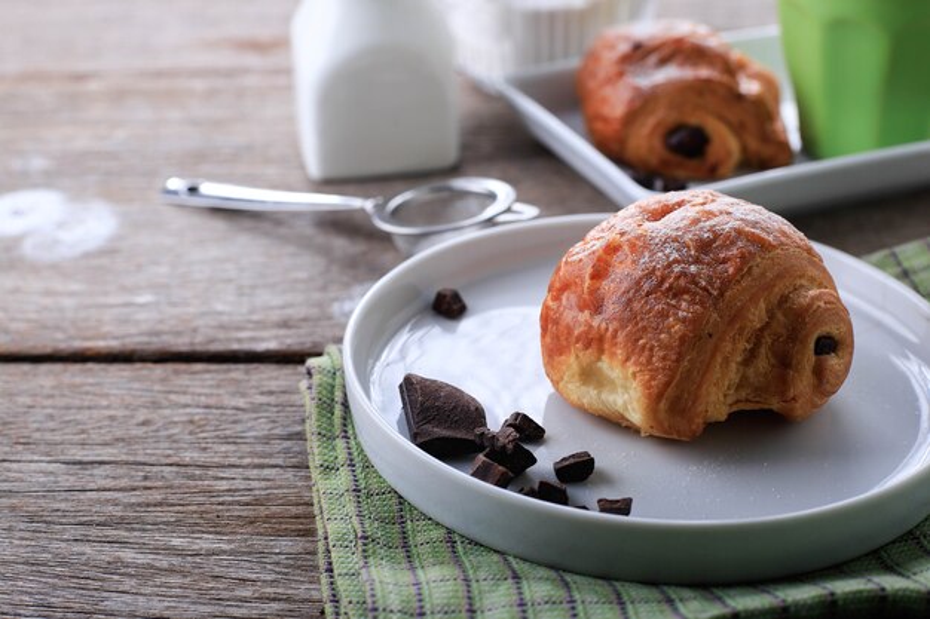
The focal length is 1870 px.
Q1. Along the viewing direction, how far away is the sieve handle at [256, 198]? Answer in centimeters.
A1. 78.3 centimeters.

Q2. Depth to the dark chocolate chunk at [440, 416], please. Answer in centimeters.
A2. 57.6 centimeters.

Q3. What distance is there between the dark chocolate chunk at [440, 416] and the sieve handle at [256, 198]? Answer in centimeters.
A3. 23.6 centimeters.

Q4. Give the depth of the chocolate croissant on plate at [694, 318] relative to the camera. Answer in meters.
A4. 0.566 meters.

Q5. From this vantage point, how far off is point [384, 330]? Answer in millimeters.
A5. 646 millimeters.

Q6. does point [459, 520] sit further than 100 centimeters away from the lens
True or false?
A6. False.

